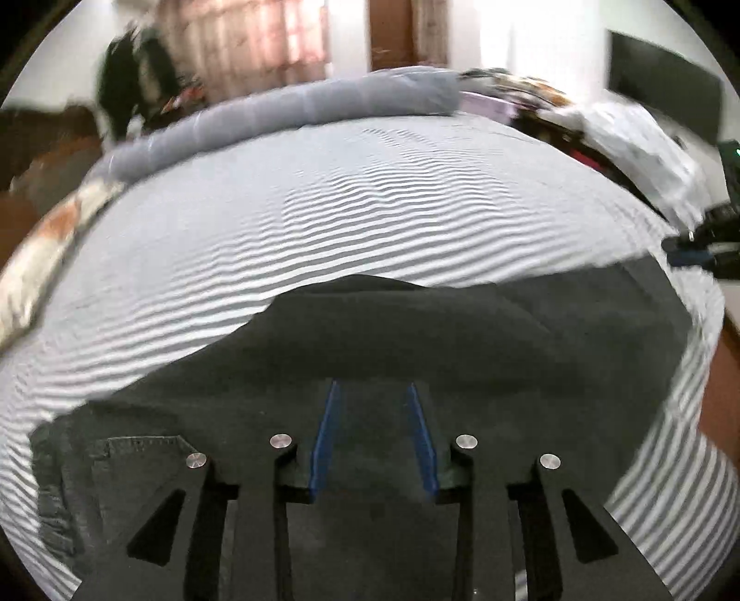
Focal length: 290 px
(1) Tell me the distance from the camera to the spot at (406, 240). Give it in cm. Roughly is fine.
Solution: 32 cm
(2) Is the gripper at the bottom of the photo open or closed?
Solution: It is open.
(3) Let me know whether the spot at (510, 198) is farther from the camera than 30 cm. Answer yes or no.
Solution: Yes
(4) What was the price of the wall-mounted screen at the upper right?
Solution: The price of the screen cannot be determined from the photo.
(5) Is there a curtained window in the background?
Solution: Yes, there is.
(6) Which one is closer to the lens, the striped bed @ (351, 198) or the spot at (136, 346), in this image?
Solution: The spot at (136, 346)
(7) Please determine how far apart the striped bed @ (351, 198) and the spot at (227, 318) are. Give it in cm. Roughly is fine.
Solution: 25 cm
